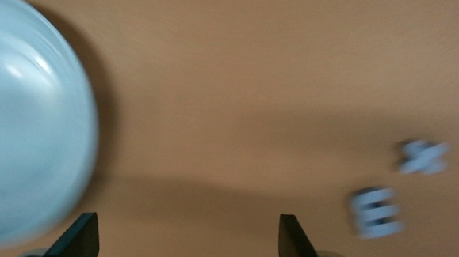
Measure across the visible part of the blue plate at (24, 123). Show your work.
Real size ≈ 17.5 cm
Opposite edges: (24, 1), (24, 239)
Size in pixels = 239 − 1 = 238 px
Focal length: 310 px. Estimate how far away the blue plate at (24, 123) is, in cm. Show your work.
Depth = focal length × real size / size in pixels = 310 × 17.5 / 238 = 22.8 cm
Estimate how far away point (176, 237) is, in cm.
25.3
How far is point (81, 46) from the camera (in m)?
0.242
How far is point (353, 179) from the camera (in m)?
0.238
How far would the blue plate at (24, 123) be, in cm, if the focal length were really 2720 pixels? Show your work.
Depth = focal length × real size / size in pixels = 2720 × 17.5 / 238 = 200.0 cm
